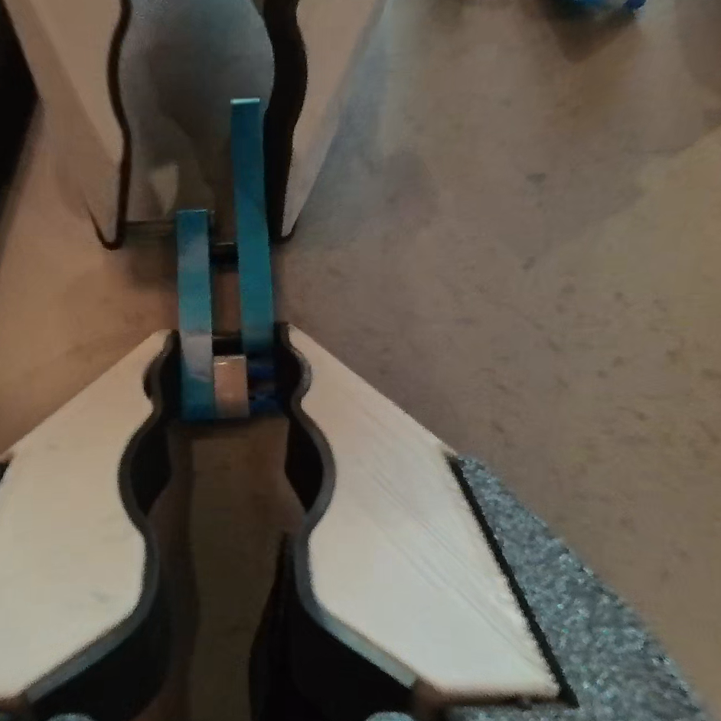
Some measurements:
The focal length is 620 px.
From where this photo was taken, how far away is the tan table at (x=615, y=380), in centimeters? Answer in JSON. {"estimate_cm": 16.5}
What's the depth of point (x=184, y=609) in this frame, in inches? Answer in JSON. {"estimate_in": 5.2}
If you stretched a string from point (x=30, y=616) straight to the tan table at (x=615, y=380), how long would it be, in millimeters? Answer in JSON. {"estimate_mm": 142}
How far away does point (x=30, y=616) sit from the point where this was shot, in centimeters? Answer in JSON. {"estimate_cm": 6.2}
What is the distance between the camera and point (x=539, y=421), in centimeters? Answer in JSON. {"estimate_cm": 15.8}
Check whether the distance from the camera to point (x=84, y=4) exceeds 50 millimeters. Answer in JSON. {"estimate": true}
